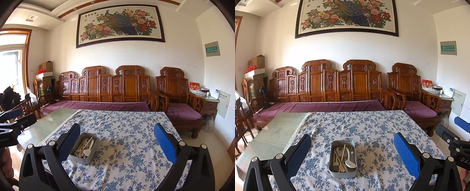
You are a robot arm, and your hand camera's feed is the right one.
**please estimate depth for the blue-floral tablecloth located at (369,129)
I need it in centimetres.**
71.4 centimetres.

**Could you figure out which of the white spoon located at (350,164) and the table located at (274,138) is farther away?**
The table.

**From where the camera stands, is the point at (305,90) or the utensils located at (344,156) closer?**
The utensils located at (344,156).

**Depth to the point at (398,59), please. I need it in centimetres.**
161.0 centimetres.

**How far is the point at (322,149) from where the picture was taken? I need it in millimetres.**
508 millimetres.

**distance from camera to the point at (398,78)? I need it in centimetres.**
162.1 centimetres.

